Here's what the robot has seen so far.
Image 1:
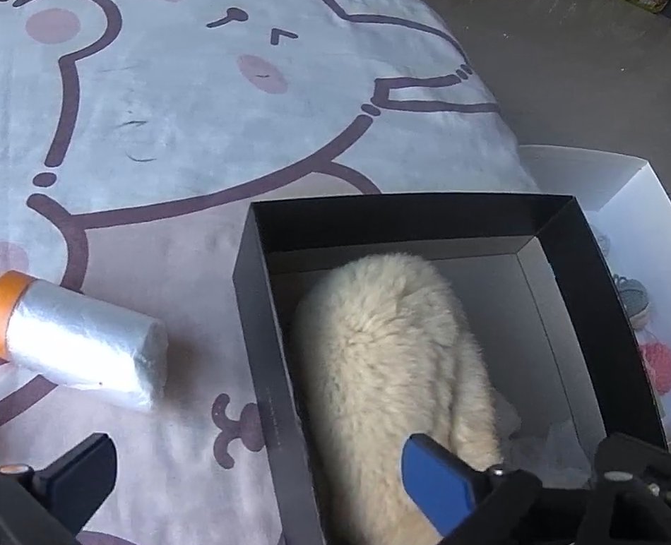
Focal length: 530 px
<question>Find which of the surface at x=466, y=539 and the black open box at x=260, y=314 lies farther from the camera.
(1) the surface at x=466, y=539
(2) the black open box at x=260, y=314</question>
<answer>2</answer>
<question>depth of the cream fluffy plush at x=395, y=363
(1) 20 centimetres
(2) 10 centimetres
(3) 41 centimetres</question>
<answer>1</answer>
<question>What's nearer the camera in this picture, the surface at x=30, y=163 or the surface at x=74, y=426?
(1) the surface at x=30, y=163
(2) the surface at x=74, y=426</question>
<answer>2</answer>
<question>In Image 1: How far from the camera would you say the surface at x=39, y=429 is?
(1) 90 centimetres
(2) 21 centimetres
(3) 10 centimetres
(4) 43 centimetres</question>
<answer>2</answer>
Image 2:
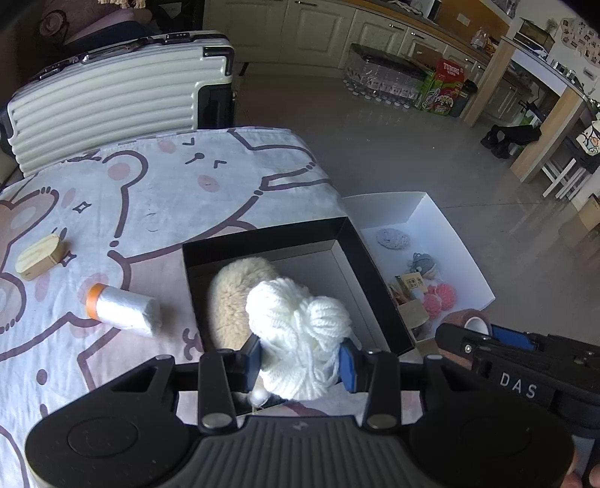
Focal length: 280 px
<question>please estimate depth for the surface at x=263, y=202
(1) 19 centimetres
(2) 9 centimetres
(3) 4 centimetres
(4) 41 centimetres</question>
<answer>4</answer>
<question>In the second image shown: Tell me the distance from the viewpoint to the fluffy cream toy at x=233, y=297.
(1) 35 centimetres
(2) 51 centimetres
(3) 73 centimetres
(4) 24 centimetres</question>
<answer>4</answer>
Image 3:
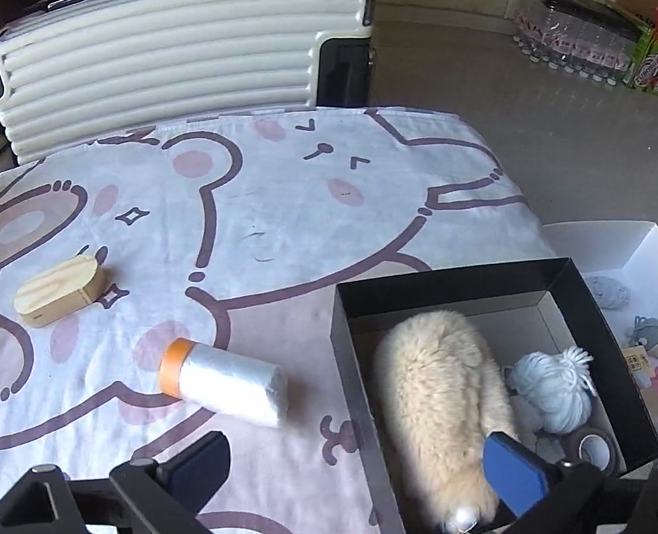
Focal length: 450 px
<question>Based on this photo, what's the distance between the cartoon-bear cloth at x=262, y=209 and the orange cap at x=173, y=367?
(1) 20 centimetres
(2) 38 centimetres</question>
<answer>1</answer>
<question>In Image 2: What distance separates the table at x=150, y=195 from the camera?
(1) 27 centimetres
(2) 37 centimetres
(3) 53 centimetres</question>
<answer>2</answer>
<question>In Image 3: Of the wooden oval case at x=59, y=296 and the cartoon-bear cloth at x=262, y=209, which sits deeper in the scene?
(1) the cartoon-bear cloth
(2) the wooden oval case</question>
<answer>1</answer>
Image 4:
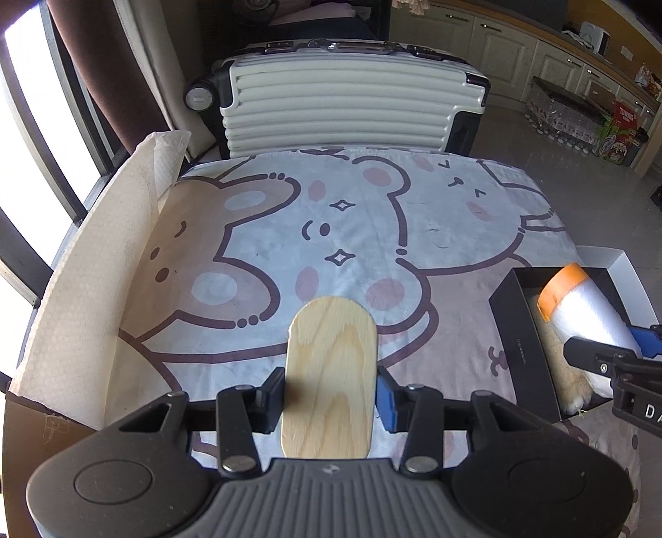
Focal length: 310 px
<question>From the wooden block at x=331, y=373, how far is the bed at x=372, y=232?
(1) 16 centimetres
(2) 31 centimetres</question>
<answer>2</answer>
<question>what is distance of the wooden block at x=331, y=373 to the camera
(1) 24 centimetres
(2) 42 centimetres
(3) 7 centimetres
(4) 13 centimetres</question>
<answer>4</answer>
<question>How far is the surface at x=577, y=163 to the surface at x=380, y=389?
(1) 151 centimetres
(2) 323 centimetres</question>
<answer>1</answer>
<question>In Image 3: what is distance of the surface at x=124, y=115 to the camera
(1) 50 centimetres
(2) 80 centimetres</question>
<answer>1</answer>
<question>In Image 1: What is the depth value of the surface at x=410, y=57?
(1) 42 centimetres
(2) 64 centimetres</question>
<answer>1</answer>
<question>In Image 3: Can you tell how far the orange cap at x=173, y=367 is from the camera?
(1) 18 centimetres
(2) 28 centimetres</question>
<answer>2</answer>
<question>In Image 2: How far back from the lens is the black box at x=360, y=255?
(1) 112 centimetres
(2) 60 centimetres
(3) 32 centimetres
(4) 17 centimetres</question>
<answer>3</answer>
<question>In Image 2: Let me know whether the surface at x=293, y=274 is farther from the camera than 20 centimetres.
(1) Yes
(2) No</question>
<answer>1</answer>
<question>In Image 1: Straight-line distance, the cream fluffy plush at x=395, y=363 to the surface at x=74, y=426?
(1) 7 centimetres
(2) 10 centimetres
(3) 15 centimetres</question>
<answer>3</answer>
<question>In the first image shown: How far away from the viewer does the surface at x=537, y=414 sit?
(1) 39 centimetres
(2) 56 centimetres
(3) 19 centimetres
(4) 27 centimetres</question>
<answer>4</answer>
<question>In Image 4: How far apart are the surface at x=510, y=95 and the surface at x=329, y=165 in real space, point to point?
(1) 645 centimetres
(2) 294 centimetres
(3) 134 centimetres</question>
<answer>3</answer>
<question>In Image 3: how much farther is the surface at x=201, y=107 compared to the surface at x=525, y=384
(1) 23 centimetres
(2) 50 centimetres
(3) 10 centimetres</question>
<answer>1</answer>
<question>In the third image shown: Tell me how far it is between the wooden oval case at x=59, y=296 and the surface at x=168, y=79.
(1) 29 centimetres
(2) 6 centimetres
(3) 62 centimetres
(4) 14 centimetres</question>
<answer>1</answer>
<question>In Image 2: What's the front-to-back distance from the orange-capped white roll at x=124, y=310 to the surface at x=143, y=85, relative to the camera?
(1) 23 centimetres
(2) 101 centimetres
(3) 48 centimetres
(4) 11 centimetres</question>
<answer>4</answer>
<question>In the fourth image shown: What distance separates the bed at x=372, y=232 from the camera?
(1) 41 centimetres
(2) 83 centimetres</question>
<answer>1</answer>
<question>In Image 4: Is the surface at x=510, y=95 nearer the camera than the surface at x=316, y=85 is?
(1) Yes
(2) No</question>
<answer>2</answer>
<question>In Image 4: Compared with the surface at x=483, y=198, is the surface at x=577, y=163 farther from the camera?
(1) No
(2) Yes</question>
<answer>2</answer>
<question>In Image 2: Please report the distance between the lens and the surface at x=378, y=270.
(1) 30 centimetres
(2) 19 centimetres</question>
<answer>1</answer>
